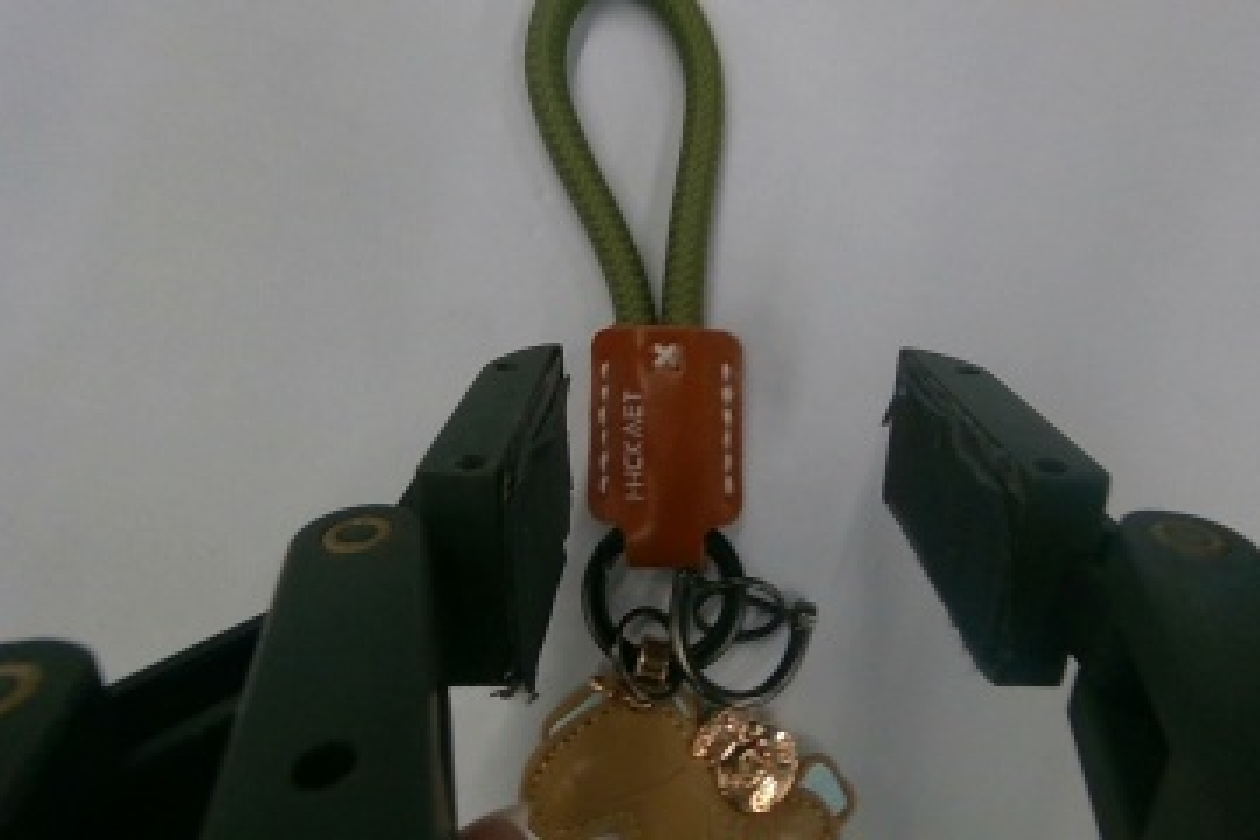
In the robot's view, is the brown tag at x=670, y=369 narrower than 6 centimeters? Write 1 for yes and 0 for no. 1
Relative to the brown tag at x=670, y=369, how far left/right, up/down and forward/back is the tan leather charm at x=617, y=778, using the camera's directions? 0.9 centimeters left, 6.9 centimeters down and 0.6 centimeters forward
